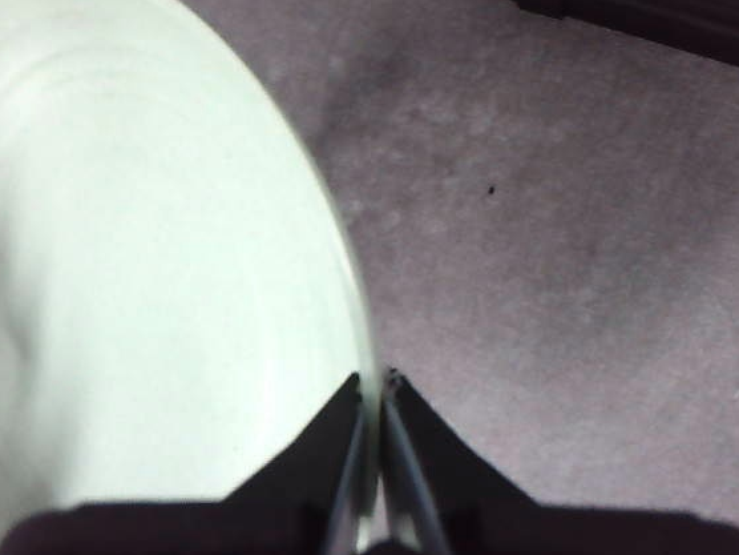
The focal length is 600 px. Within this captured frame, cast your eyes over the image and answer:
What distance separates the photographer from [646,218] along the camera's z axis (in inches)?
11.03

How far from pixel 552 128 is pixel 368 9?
0.123 metres

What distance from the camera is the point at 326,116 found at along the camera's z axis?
13.50 inches

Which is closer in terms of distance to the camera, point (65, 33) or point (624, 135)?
point (65, 33)

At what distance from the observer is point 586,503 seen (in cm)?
29.4

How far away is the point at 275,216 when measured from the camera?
0.453ft

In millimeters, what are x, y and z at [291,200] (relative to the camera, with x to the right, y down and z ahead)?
(-17, -17, 133)

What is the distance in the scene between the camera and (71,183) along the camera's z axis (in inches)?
6.60

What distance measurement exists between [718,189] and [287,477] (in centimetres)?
25.8

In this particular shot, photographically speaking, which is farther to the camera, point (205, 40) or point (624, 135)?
point (624, 135)

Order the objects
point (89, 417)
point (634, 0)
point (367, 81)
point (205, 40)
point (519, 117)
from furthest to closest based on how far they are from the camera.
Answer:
point (367, 81) → point (519, 117) → point (634, 0) → point (89, 417) → point (205, 40)

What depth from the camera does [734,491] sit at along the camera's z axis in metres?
0.269

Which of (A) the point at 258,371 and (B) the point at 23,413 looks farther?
(B) the point at 23,413

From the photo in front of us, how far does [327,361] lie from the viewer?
138 millimetres

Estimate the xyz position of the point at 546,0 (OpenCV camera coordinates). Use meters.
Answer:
(0.084, -0.131, 0.283)

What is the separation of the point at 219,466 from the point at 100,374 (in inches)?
1.87

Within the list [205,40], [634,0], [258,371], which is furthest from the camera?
[634,0]

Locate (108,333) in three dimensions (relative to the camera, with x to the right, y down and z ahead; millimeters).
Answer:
(-74, 16, 172)

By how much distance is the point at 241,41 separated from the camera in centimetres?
36.3

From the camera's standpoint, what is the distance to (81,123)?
0.160 metres

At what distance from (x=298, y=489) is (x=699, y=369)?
0.249 metres

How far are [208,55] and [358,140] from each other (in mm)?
209

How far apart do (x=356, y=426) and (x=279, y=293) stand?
49mm
